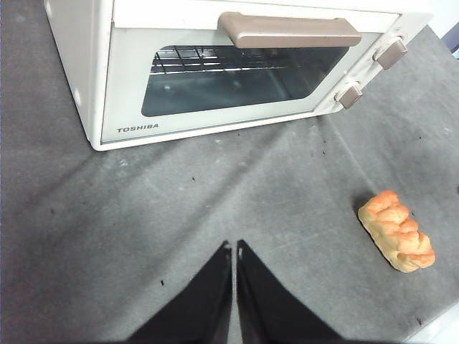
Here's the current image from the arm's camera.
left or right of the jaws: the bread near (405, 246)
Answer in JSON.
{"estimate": "right"}

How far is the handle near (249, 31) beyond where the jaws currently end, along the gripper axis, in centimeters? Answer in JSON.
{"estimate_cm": 13.1}

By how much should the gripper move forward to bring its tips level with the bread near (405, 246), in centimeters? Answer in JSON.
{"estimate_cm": 22.4}

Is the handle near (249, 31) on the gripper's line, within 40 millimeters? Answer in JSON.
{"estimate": false}

